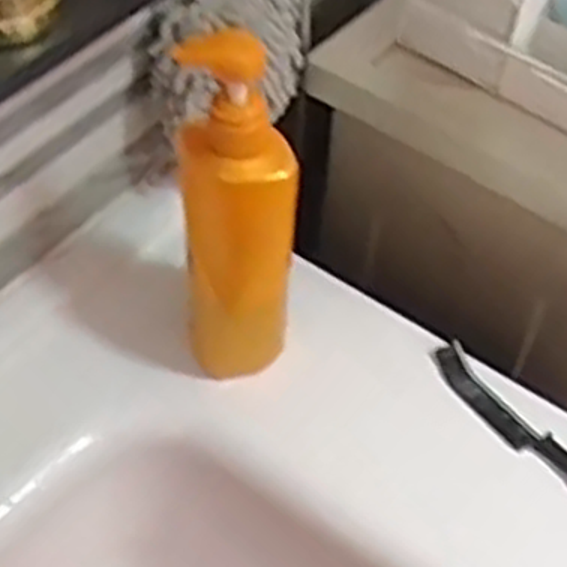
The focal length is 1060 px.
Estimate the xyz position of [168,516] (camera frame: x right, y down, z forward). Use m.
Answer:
(-0.085, 0.173, 0.780)

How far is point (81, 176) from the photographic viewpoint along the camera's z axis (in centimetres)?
80.5

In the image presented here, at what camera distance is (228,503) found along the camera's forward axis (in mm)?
759

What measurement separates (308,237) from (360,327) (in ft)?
0.549

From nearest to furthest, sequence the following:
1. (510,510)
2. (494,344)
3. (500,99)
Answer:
1. (510,510)
2. (500,99)
3. (494,344)

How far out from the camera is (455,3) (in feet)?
2.606

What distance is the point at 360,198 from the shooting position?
35.43 inches

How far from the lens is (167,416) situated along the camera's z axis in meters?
0.782

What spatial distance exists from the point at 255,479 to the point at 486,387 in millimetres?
184

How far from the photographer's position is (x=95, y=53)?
2.517 ft

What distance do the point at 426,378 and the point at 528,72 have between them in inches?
9.40

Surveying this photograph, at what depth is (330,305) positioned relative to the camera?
0.831m

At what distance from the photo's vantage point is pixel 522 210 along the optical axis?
2.585ft

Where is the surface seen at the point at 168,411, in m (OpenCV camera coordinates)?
(-0.085, 0.095, 0.783)

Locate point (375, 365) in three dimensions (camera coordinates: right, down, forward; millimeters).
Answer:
(70, 62, 804)

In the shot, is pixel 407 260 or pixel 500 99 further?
pixel 407 260

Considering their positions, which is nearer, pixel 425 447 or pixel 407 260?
pixel 425 447

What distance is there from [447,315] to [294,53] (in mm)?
262

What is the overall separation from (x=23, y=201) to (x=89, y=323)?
0.331 ft

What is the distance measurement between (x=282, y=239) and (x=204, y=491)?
205mm

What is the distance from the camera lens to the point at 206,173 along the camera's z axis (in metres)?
0.661

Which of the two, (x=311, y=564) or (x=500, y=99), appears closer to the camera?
(x=311, y=564)

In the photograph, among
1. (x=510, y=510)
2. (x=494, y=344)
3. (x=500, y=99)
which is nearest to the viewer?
(x=510, y=510)
